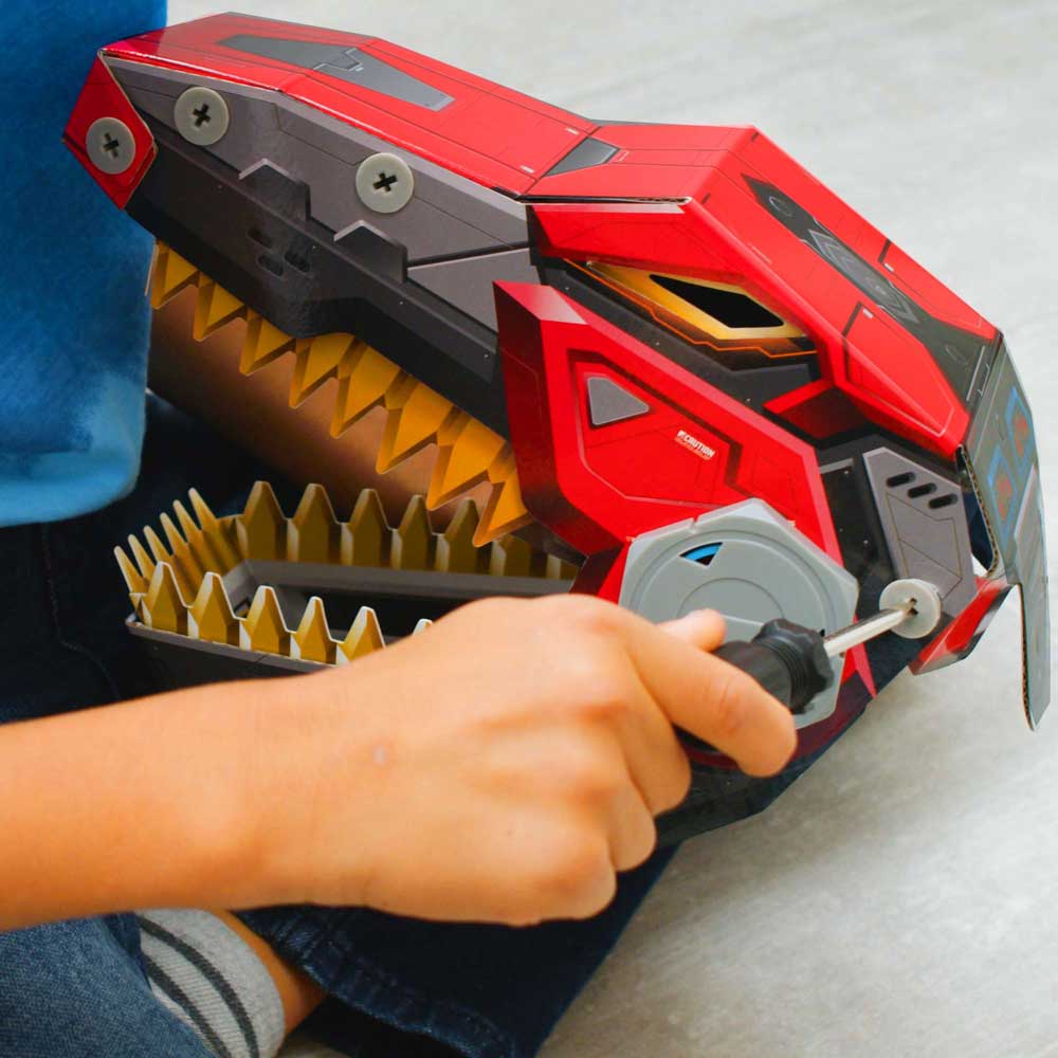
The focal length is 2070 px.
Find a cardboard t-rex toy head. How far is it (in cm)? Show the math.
Position in the image: (570, 356)
Endpoints: (67, 133), (1044, 570)
Span in the image = sqrt((1044 - 67)**2 + (570 - 133)**2) = 1070 px
Real span ~ 32.5 cm
Distance from the camera = focal length * real span / span in the image = 2070 * 32.5 / 1070 = 62.9 cm
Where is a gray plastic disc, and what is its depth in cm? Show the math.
Position in the image: (922, 606)
Endpoints: (893, 581), (932, 630)
Span in the image = sqrt((932 - 893)**2 + (630 - 581)**2) = 63 px
Real span ~ 1.9 cm
Distance from the camera = focal length * real span / span in the image = 2070 * 1.9 / 63 = 62.4 cm
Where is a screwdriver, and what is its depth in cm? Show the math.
Position in the image: (815, 652)
Endpoints: (743, 671), (940, 599)
Span in the image = sqrt((940 - 743)**2 + (671 - 599)**2) = 210 px
Real span ~ 5.4 cm
Distance from the camera = focal length * real span / span in the image = 2070 * 5.4 / 210 = 53.2 cm
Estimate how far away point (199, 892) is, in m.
0.491
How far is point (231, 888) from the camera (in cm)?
49.0
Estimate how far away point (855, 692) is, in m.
0.629
